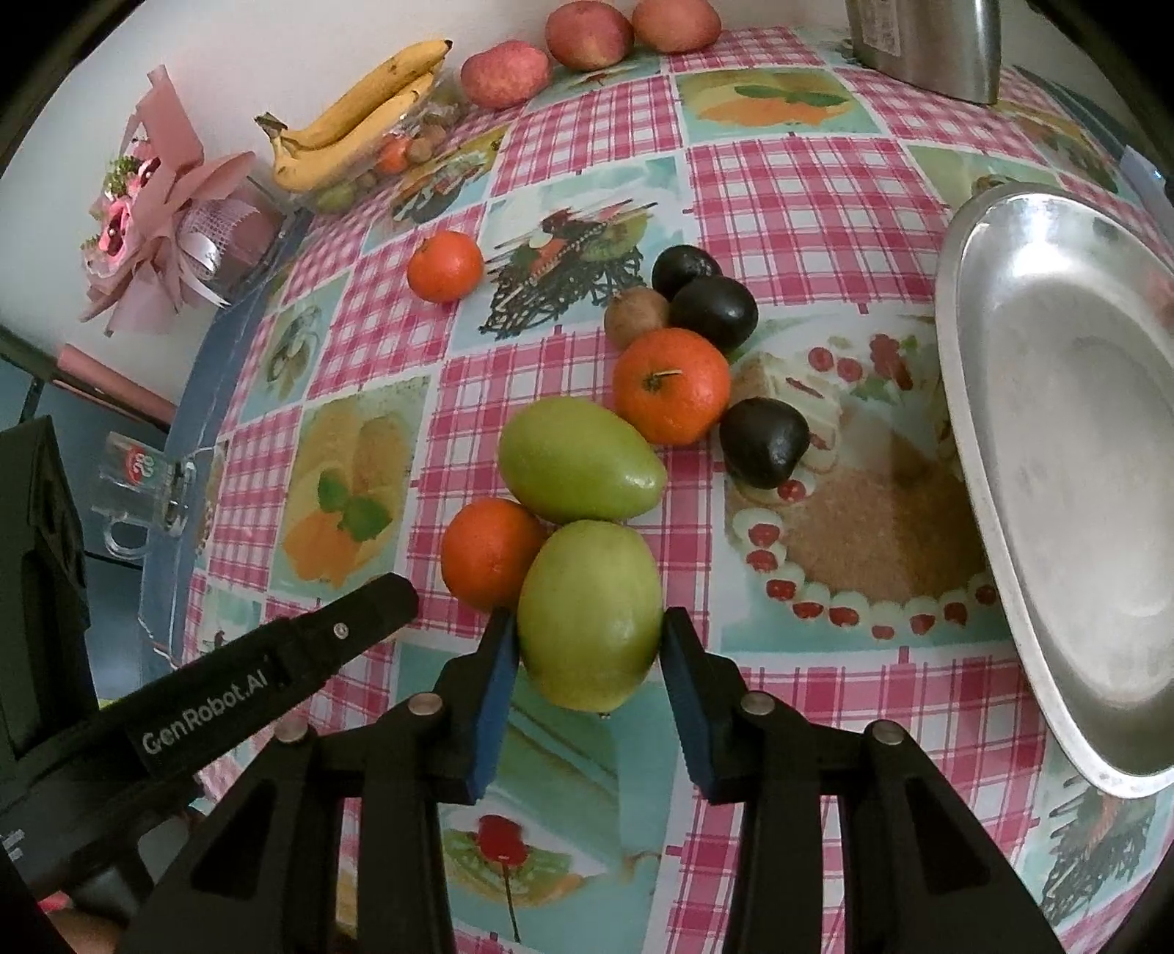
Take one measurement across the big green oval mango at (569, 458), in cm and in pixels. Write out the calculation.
Real size ≈ 4.6 cm
Endpoints: (498, 462), (655, 454)
Apparent size = sqrt((655 - 498)^2 + (462 - 454)^2) = 157 px
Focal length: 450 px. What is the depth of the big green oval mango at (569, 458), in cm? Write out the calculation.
Depth = focal length * real size / apparent size = 450 * 4.6 / 157 = 13.2 cm
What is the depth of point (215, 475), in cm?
29.2
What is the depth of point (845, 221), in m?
0.14
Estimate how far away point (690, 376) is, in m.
0.12
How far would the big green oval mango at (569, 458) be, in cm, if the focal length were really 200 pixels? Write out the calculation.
Depth = focal length * real size / apparent size = 200 * 4.6 / 157 = 5.9 cm
